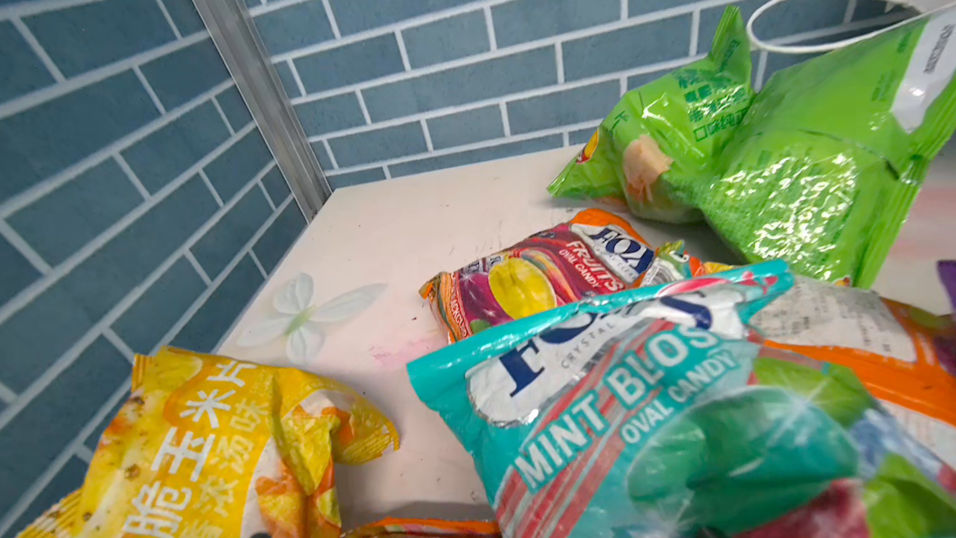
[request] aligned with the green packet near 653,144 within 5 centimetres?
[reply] nope
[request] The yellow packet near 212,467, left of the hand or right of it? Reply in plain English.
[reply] Compared with the jaws, the yellow packet near 212,467 is off to the left.
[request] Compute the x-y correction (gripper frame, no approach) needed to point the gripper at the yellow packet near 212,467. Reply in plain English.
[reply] In the gripper frame, pointing the fingers straight at the yellow packet near 212,467 calls for a shift of 0.099 metres to the left and 0.032 metres down.
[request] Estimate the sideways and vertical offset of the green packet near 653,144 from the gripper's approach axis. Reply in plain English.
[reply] The alignment correction needed for the green packet near 653,144 in the gripper's frame is 0.099 metres to the right and 0.052 metres up.
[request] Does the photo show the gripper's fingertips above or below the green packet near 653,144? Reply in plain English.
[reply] In the photo, the gripper's fingertips are below the green packet near 653,144.
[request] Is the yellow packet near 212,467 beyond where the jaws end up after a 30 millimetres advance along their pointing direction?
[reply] yep
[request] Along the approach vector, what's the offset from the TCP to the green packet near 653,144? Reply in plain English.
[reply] The gripper's remaining advance to be level with the green packet near 653,144 is 0.194 metres.
